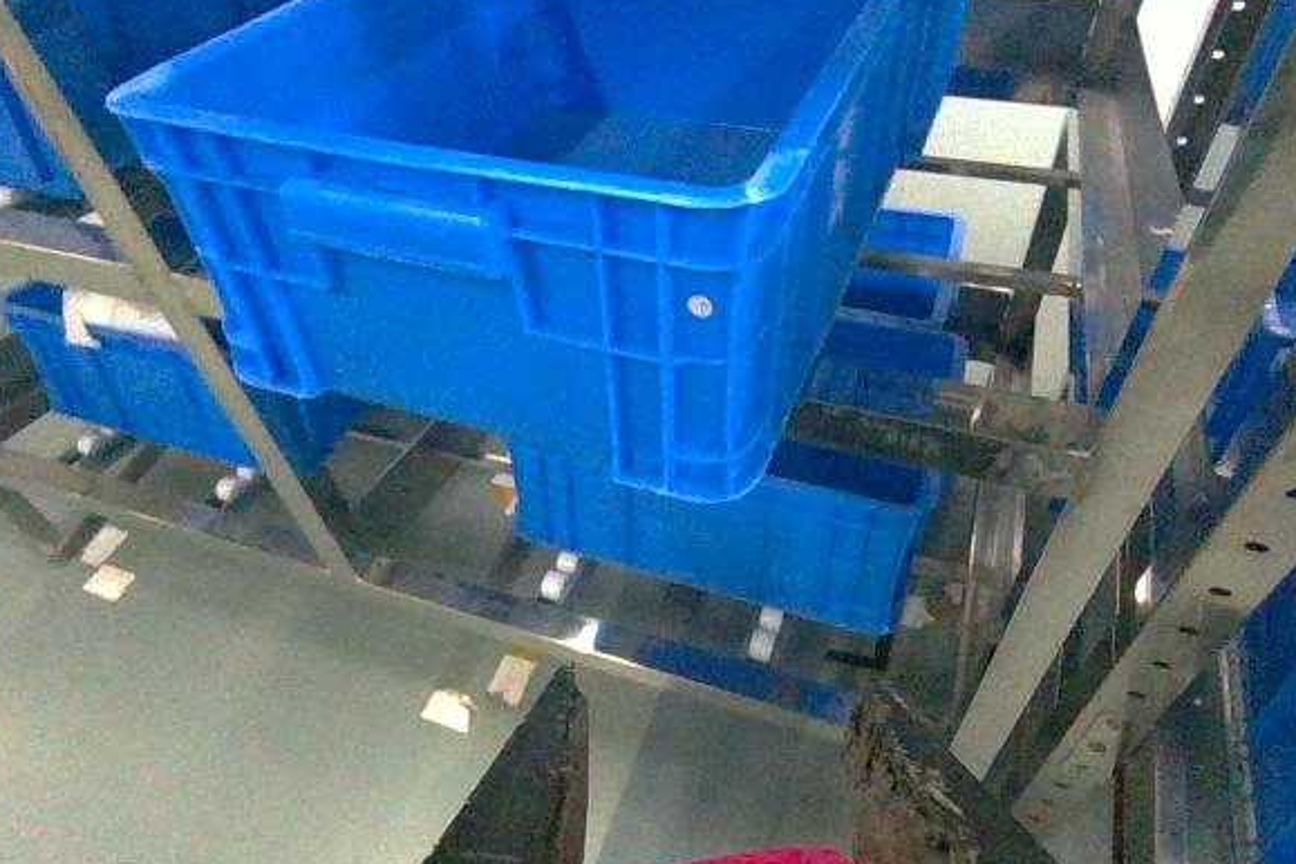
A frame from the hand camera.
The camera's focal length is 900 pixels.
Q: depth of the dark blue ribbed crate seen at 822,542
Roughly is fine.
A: I'd estimate 83 centimeters.
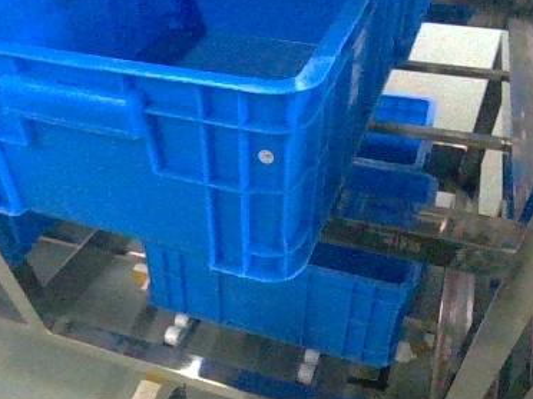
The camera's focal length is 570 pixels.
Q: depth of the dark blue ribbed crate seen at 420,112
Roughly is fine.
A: I'd estimate 118 centimeters.
